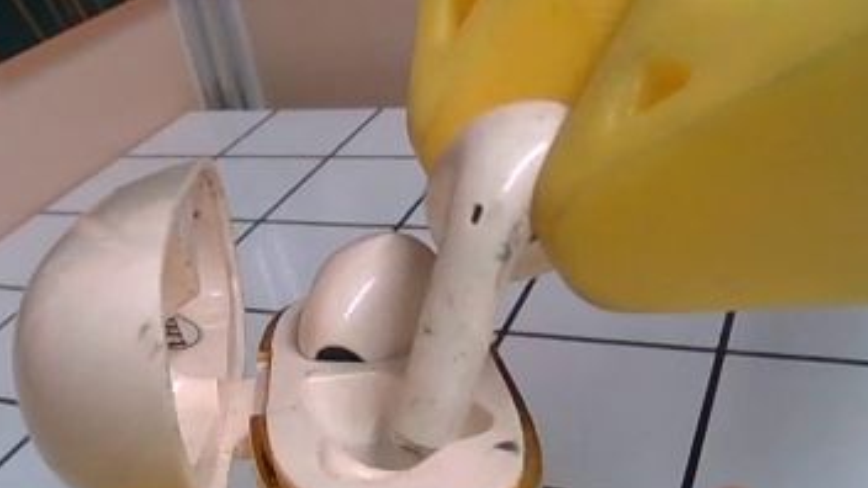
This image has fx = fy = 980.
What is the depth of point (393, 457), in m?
0.073
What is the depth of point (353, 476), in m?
0.069
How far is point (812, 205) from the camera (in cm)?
7.0
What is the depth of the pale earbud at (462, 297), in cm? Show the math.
True size ~ 3.0 cm
Edge pixels: (424, 453), (510, 103)
Apparent size = sqrt((510 - 424)**2 + (453 - 103)**2) = 360 px
Distance from the camera = focal length * true size / apparent size = 980 * 3.0 / 360 = 8.2 cm
